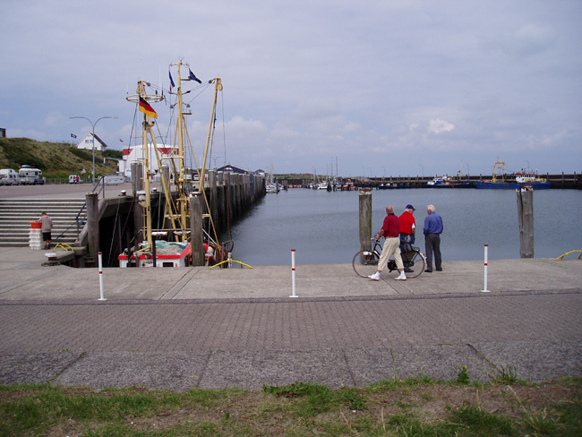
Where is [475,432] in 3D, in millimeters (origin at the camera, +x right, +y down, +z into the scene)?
(1615, 1865, 4504)

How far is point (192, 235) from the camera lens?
15742 mm

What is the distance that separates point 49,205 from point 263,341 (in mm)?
17850

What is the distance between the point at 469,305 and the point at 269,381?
4969 millimetres

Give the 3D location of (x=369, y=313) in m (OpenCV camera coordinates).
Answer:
(1.38, 1.68, 9.08)

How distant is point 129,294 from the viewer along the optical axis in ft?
35.9

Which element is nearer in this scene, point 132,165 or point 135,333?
point 135,333

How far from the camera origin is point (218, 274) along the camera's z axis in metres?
13.1

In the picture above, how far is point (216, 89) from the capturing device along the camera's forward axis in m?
25.9

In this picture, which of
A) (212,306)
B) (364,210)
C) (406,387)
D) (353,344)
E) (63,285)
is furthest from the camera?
(364,210)

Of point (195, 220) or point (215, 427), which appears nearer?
point (215, 427)

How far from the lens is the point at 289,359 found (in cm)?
680

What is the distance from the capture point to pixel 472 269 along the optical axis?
13219 millimetres

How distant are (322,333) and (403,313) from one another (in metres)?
1.82

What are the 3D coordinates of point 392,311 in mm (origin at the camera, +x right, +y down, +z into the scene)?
(1820, 1660, 9234)

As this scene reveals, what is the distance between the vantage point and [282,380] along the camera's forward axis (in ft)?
20.0

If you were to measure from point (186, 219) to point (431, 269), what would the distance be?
15.3 meters

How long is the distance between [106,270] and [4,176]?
5832 cm

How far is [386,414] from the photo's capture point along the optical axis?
16.3ft

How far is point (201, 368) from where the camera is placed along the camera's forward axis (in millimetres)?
6516

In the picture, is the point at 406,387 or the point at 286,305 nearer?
the point at 406,387

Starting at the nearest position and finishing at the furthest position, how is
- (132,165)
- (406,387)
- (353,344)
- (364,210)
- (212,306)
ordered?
(406,387) < (353,344) < (212,306) < (364,210) < (132,165)

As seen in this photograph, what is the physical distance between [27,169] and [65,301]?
65.9 metres
